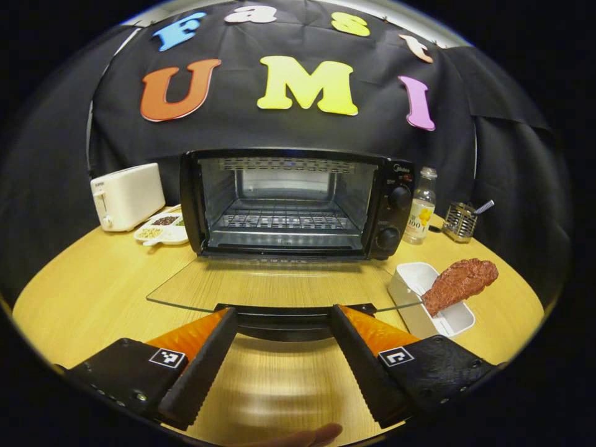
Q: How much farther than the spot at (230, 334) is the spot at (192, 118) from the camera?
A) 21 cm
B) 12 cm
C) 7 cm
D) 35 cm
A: D
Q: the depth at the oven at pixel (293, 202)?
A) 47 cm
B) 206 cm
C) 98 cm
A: A
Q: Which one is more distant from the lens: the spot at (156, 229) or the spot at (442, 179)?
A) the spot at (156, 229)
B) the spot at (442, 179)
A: B
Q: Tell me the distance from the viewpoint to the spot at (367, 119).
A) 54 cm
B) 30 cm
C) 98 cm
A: A
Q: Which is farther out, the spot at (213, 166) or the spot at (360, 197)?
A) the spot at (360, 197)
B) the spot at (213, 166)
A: A
